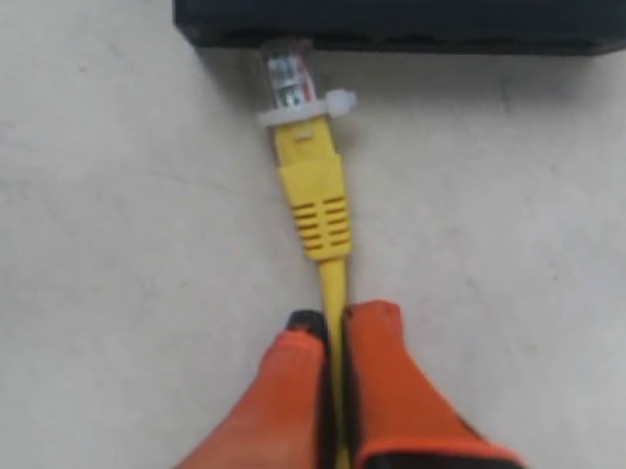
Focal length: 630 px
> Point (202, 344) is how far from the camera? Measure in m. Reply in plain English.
From where the picture was taken, point (202, 344) is about 0.129m away.
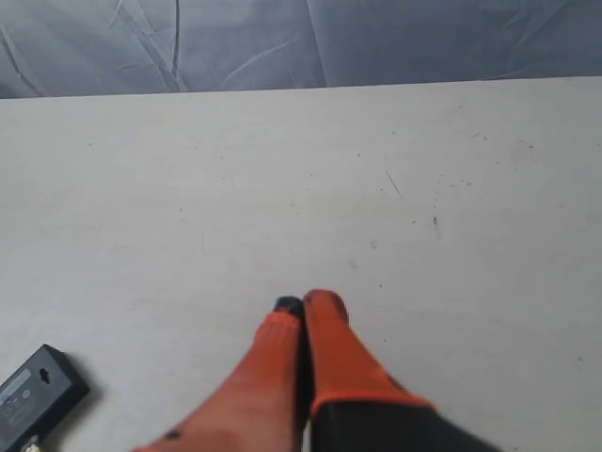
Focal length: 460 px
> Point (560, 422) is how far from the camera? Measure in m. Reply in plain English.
From where the picture was taken, point (560, 422) is about 0.310m away.
